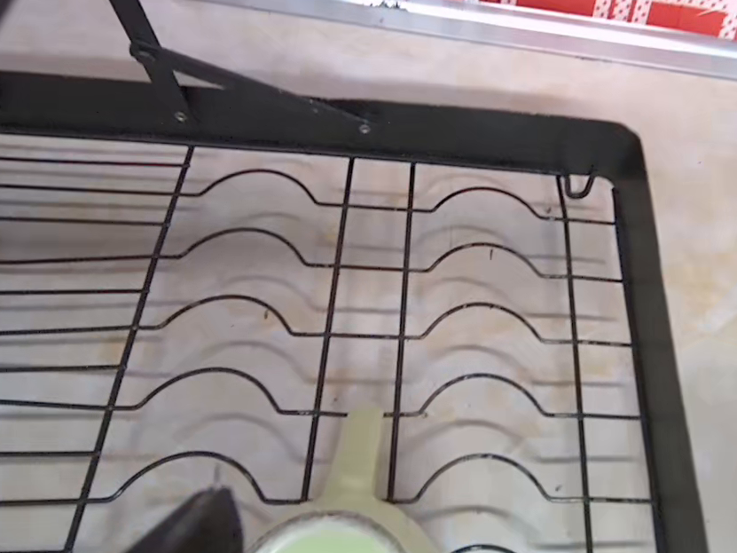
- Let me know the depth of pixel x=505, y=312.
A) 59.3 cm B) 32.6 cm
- B
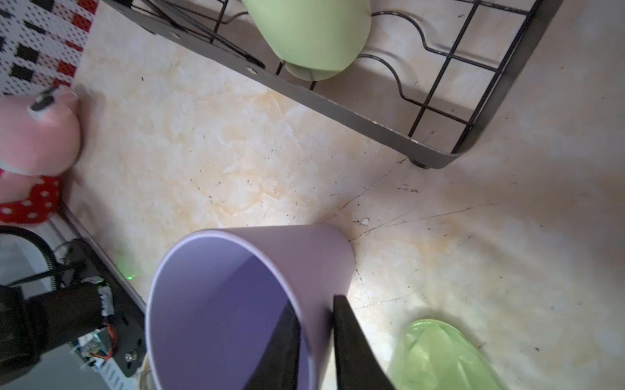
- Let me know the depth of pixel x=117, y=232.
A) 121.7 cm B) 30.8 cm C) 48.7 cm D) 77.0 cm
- B
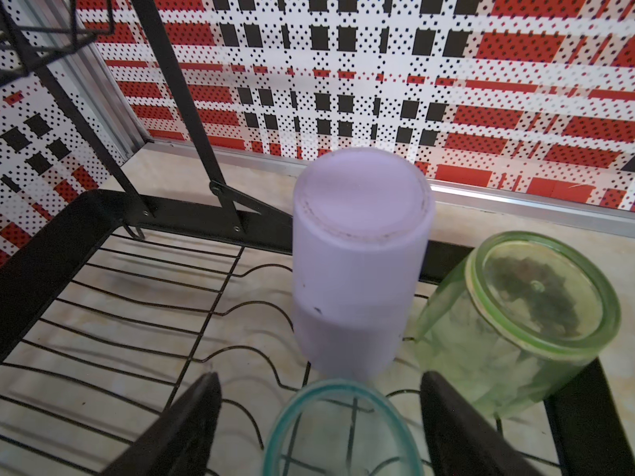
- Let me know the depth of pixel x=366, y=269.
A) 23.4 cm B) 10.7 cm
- B
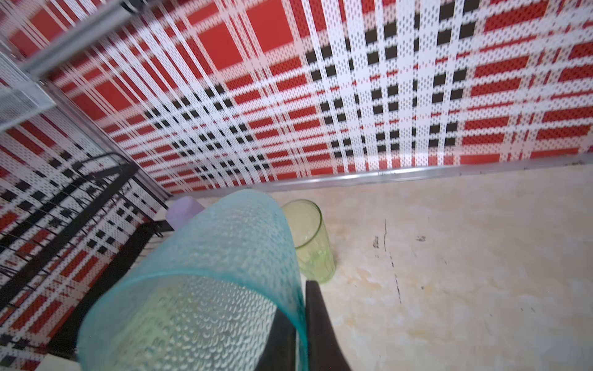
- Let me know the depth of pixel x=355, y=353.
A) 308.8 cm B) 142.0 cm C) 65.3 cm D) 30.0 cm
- D
